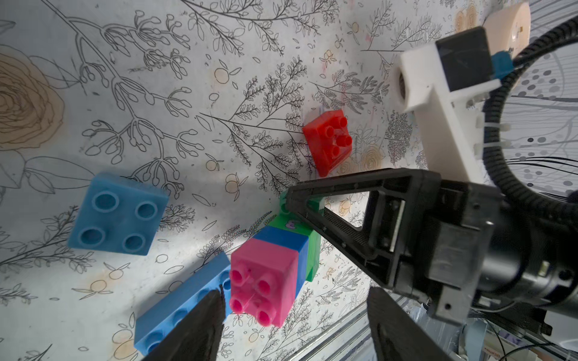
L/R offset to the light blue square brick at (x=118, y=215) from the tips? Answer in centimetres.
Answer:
For the light blue square brick at (x=118, y=215): 8.5 cm to the left.
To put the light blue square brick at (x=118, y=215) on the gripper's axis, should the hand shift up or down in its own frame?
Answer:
In the gripper's own frame, pointing straight at the light blue square brick at (x=118, y=215) requires the gripper to move up.
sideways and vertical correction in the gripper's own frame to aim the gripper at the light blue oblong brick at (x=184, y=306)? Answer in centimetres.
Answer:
To line the gripper up with the light blue oblong brick at (x=184, y=306) in its own frame, it should move 6.7 cm to the left and 3.2 cm down.
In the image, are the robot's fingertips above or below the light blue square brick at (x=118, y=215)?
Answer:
In the image, the robot's fingertips are below the light blue square brick at (x=118, y=215).
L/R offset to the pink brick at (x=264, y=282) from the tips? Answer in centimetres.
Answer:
For the pink brick at (x=264, y=282): 1.4 cm to the left.
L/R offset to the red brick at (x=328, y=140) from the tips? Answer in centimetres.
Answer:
For the red brick at (x=328, y=140): 3.0 cm to the right.
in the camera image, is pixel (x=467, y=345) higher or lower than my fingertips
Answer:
In the camera image, pixel (x=467, y=345) appears lower than the fingertips.
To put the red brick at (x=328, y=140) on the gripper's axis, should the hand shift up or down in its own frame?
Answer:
To aim directly at the red brick at (x=328, y=140), the end effector must shift, in its own frame, up.
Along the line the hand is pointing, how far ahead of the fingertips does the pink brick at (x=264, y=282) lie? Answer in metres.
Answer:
Looks like 0.008 m.
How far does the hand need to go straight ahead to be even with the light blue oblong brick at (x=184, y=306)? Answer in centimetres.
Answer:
Roughly 1.7 cm ahead of the tips.
